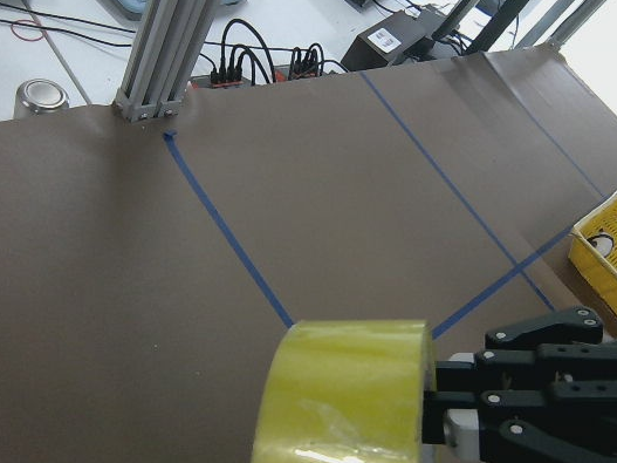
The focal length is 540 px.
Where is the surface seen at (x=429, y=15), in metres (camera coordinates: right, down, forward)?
(0.281, -0.502, 1.266)

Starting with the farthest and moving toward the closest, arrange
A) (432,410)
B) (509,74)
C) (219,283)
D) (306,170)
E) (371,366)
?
(509,74), (306,170), (219,283), (432,410), (371,366)

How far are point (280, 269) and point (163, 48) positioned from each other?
249mm

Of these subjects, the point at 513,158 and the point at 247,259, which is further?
the point at 513,158

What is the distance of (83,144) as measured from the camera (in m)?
0.55

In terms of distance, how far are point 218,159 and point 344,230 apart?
0.563 ft

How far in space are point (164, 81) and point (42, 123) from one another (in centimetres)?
12.7

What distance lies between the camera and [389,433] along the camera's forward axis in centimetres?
17.2

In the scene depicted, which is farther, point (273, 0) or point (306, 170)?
point (273, 0)

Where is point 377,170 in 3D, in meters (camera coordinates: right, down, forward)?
(0.096, -0.085, 0.757)

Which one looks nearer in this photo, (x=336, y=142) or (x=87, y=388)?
(x=87, y=388)

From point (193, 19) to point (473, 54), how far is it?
0.80 m

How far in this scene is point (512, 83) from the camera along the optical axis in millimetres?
1152

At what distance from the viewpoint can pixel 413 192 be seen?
0.77 meters

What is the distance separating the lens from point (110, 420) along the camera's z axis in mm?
418

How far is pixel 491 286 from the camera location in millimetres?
732

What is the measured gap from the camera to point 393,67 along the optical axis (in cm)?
94.5

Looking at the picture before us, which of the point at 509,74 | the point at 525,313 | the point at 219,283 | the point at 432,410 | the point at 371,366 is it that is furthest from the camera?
the point at 509,74

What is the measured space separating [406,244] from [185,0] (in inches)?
15.24

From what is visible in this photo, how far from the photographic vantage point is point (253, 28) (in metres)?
0.94

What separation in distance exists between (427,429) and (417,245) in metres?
0.49

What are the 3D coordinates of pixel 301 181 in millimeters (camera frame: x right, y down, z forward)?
(-9, -62, 672)

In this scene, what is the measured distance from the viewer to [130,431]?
1.377ft
